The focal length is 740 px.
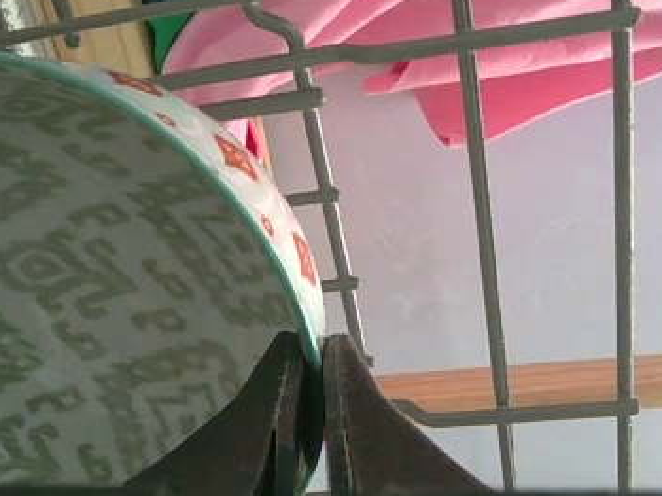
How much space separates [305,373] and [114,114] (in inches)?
2.55

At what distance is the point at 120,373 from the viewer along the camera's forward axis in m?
0.179

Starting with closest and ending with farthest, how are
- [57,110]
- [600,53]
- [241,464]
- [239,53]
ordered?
[241,464], [57,110], [239,53], [600,53]

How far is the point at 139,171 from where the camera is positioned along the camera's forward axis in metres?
0.154

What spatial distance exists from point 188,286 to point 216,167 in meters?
0.048

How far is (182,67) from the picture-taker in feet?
1.215

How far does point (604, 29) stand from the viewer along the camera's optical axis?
0.569 feet

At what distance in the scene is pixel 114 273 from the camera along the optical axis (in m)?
0.171

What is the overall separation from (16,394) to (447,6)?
0.417 metres

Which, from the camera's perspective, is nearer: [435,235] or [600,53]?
[600,53]

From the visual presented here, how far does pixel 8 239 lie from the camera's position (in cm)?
16.9

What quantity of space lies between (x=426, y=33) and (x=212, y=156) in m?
0.433

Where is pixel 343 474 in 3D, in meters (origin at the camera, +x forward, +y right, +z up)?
(0.076, 0.001, -0.023)

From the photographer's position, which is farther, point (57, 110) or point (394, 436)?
point (57, 110)

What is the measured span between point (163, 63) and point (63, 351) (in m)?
0.229

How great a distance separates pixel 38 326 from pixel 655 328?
0.657 metres

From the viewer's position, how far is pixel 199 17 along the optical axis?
14.03 inches

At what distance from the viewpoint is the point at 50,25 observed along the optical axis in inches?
7.73

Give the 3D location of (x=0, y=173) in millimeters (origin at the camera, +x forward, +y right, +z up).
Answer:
(159, -72, 16)

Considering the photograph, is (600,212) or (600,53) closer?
(600,53)

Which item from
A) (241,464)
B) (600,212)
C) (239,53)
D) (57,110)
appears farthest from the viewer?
(600,212)

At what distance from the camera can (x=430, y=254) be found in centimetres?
70.1

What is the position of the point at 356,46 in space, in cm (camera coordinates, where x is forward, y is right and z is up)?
(18.8, 0.7, 5.2)
